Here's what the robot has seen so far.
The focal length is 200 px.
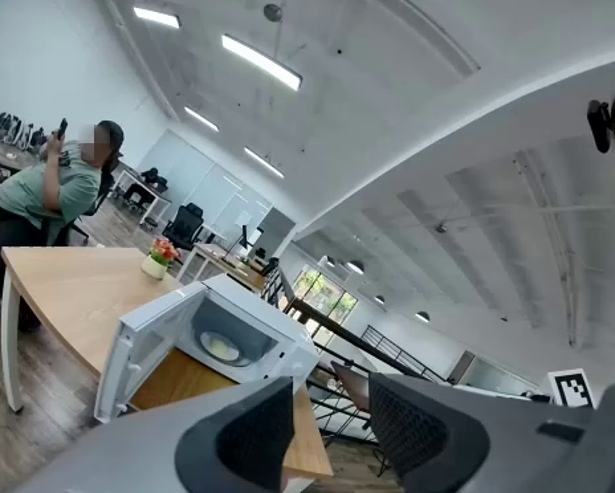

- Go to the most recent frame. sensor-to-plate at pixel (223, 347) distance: 2.1 feet.
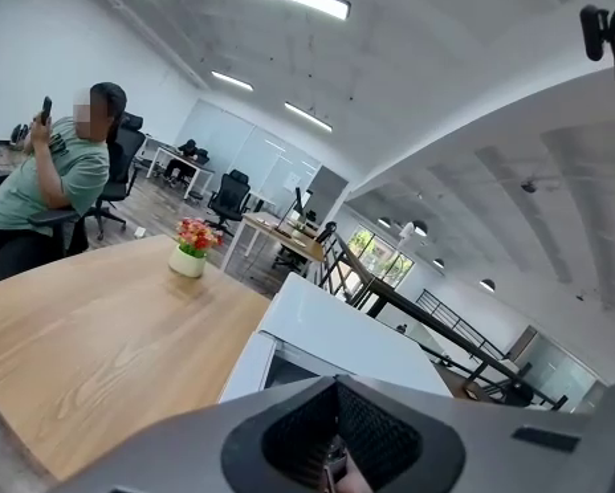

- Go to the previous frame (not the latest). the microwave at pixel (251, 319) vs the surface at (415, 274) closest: The microwave at pixel (251, 319).
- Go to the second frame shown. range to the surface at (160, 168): 13.7 feet.
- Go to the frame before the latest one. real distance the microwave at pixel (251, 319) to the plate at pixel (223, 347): 0.6 feet.
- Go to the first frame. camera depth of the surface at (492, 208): 7.4 feet.
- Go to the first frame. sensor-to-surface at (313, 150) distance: 13.6 feet.
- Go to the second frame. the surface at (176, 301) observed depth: 1.7 feet.
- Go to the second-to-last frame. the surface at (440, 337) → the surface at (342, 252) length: 14.2 feet.
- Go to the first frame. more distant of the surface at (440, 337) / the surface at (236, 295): The surface at (440, 337).
